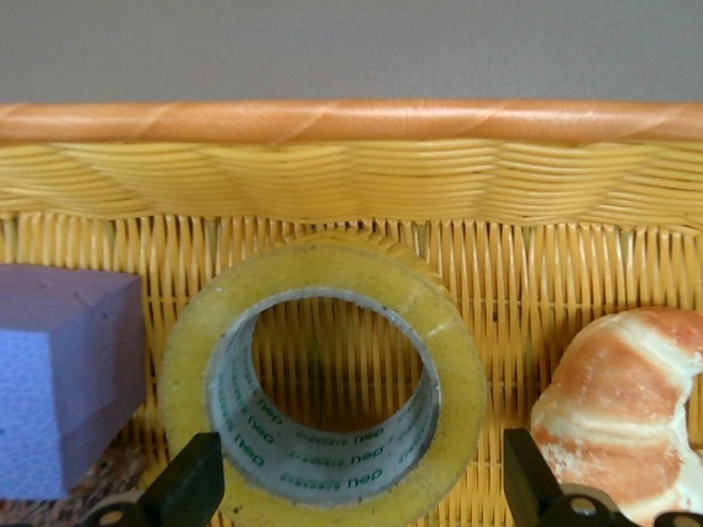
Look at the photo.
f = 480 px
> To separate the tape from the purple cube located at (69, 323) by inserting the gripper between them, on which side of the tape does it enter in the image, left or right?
left
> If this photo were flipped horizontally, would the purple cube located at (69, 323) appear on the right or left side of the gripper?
right
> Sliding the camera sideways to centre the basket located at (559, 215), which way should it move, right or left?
right
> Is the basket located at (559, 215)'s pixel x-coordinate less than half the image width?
no
